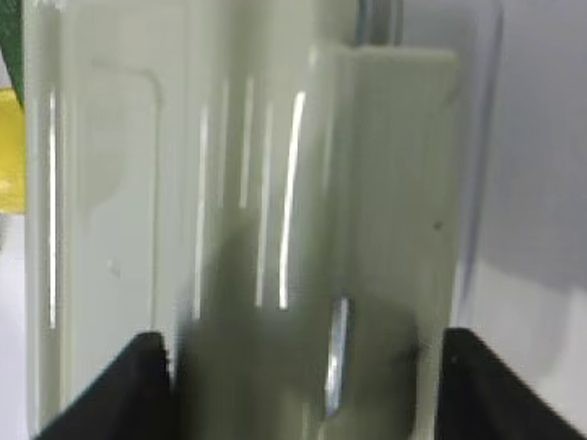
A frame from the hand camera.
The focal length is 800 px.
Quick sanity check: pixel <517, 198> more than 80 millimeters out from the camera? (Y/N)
Y.
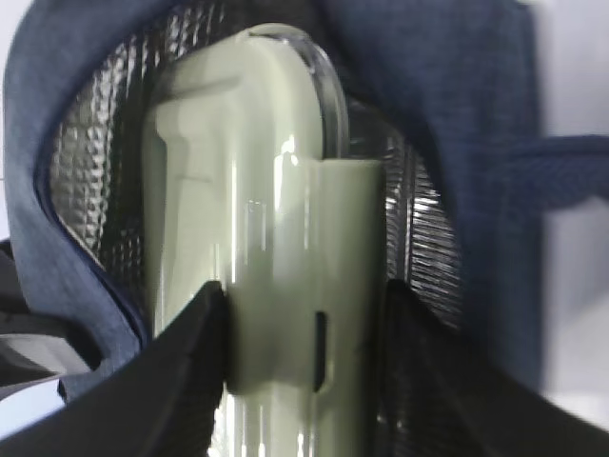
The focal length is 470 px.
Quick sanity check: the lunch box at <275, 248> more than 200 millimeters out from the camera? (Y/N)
N.
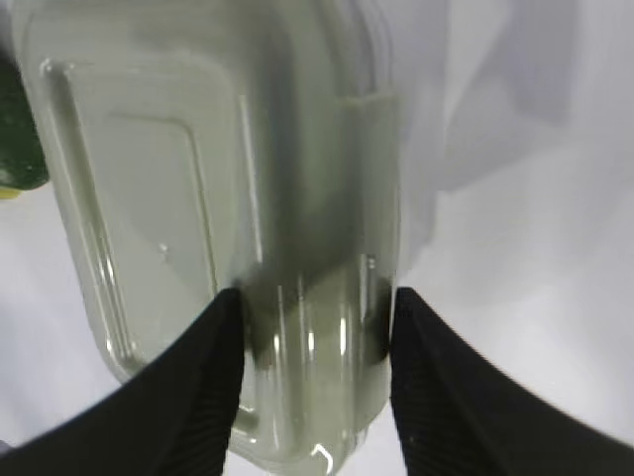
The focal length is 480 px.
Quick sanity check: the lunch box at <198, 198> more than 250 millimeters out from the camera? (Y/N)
N.
